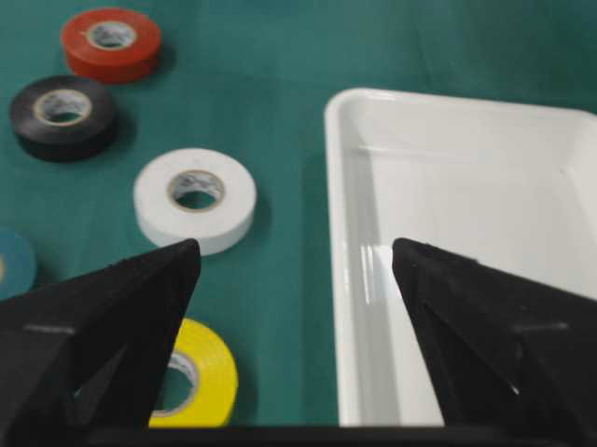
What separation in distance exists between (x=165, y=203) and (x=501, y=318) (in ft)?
0.987

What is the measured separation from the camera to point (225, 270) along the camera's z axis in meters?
0.368

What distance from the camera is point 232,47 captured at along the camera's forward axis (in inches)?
19.94

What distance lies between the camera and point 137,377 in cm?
12.3

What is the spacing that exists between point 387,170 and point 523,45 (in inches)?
9.31

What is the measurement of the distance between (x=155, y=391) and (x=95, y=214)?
0.911ft

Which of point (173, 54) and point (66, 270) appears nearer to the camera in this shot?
point (66, 270)

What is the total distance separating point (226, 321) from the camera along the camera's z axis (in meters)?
0.346

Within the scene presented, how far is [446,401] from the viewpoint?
0.398ft

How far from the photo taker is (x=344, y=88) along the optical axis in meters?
0.491

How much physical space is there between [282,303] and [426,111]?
0.181 m

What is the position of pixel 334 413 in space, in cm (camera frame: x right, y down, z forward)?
(2.1, 9.6, 32.1)

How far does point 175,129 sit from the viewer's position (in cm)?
43.8

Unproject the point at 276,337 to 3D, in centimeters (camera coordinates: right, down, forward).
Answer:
(-1.0, 6.0, 34.4)

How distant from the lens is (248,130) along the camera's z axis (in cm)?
44.7

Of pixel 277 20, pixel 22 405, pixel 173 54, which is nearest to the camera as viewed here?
pixel 22 405

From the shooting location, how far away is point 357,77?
0.503 m

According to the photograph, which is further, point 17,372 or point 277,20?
point 277,20

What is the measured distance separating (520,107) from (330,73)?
15.4 centimetres

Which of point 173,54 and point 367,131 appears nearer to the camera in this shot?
point 367,131

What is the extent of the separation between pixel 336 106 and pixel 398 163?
0.067 m

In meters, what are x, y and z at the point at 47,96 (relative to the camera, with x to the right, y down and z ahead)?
(-0.170, -0.093, 0.415)

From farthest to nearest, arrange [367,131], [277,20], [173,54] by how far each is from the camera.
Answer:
[277,20], [173,54], [367,131]
